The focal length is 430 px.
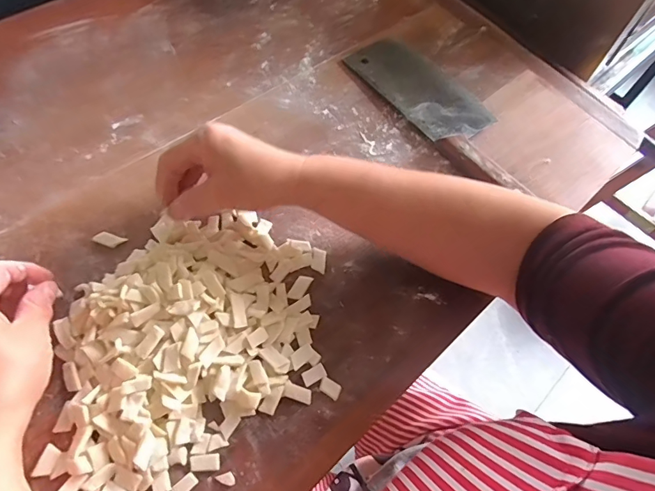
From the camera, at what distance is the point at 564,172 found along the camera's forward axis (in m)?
0.471

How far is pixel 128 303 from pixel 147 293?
1.5 centimetres

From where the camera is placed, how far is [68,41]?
1.690ft

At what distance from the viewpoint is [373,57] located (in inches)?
20.81

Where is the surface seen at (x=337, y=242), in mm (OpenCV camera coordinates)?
(10, -3, 404)

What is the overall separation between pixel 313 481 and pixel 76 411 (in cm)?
17.4

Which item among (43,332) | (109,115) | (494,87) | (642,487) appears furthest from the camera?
(494,87)

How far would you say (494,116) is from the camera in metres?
0.491

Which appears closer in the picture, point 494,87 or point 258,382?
point 258,382

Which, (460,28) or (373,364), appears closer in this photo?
(373,364)

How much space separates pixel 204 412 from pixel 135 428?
0.047 metres

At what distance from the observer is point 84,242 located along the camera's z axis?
38.9 cm

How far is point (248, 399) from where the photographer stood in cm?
32.2

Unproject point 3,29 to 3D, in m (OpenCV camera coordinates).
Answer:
(-0.379, -0.254, 0.525)

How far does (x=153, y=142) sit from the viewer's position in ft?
1.466

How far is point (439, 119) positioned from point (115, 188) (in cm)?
34.2

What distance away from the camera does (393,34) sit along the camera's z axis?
0.566 metres

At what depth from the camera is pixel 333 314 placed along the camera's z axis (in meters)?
0.371

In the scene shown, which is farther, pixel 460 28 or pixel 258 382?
pixel 460 28

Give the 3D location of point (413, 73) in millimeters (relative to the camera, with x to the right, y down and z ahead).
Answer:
(106, -211, 528)

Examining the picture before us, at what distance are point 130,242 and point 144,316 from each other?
88mm

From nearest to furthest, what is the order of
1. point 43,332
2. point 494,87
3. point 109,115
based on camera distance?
point 43,332 < point 109,115 < point 494,87

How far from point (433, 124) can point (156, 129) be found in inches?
11.60
